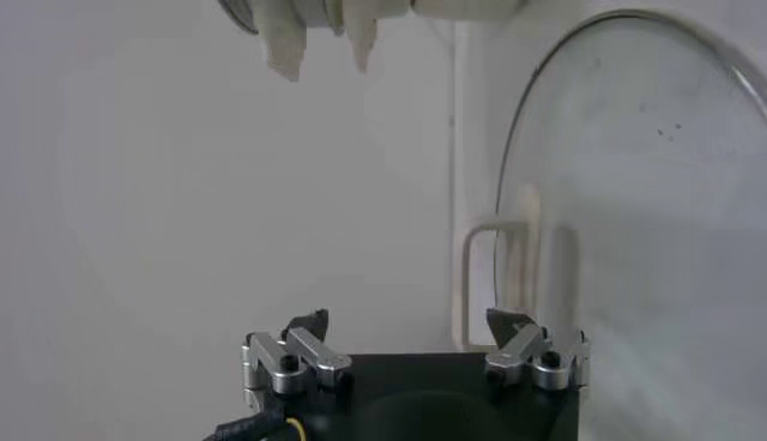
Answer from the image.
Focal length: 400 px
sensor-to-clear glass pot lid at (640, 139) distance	174 mm
